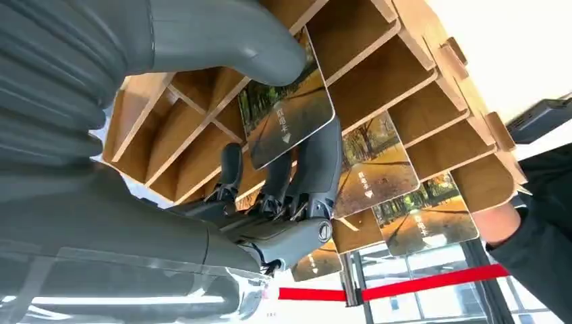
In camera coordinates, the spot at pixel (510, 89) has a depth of 32.2 cm.
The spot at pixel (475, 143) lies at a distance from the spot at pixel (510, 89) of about 24.0 cm.
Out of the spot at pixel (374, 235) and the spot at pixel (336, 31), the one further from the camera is the spot at pixel (374, 235).
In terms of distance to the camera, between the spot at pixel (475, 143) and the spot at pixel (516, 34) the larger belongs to the spot at pixel (516, 34).
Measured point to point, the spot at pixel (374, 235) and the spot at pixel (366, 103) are 10.9 cm apart.
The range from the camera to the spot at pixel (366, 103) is 14.7 cm.
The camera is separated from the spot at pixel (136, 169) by 23.5 cm.
